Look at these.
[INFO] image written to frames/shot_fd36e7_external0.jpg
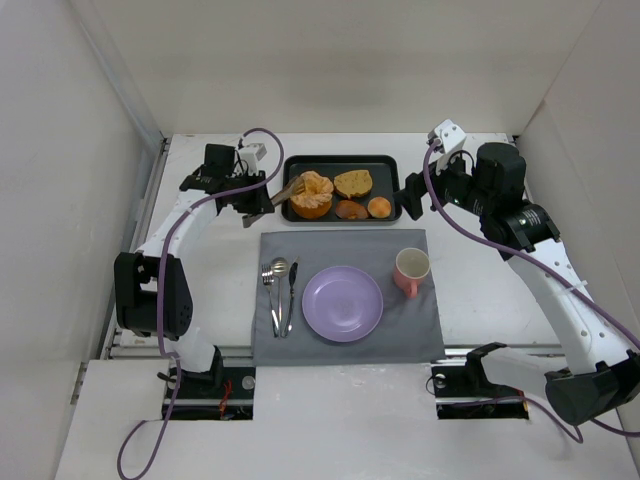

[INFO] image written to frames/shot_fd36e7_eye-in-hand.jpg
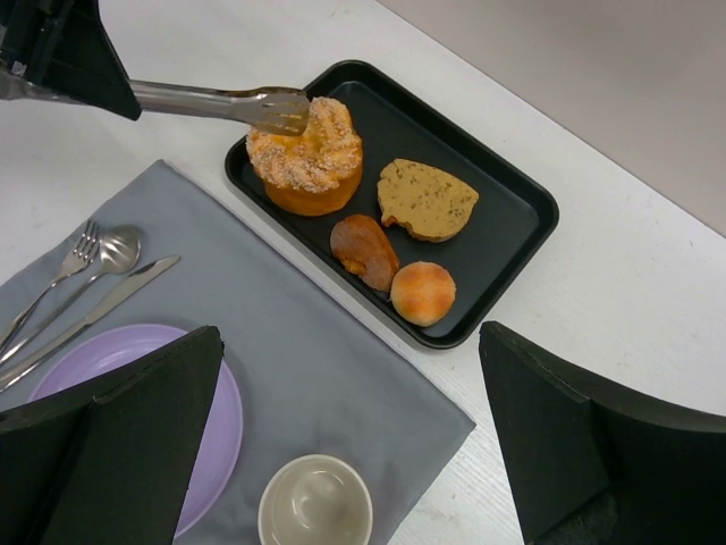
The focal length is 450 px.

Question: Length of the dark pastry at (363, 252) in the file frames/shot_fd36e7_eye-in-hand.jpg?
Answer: 8.5 centimeters.

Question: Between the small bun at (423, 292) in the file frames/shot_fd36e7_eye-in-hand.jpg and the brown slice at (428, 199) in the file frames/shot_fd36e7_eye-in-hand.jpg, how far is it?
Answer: 11.7 centimeters.

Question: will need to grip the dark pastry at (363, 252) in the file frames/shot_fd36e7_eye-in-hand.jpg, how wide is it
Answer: 5.5 centimeters.

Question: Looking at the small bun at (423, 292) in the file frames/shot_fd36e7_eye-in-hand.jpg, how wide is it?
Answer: 6.5 centimeters.

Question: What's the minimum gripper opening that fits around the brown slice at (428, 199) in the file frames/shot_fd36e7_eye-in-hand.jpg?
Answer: 10.9 centimeters.

